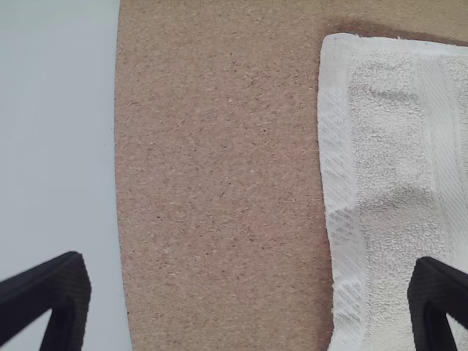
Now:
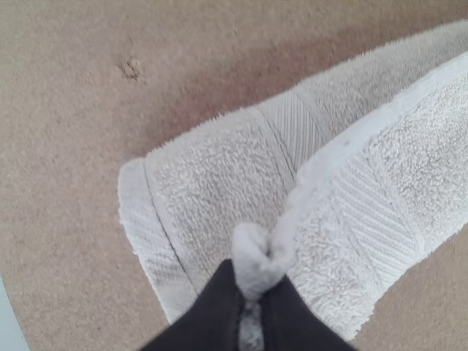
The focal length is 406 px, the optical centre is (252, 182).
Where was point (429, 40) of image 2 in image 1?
out of view
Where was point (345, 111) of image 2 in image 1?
out of view
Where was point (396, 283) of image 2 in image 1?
out of view
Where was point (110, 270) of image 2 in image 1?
out of view
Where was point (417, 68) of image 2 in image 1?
out of view
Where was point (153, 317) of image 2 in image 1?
out of view
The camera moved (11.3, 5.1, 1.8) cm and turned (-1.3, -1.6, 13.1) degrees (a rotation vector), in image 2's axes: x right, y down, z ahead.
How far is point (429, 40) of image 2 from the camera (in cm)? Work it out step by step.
Same point in image 1: out of view, so can't triangulate
Depth by eye: about 16.1 cm
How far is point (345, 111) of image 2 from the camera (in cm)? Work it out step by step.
Same point in image 1: out of view, so can't triangulate
Depth by eye: about 15.6 cm
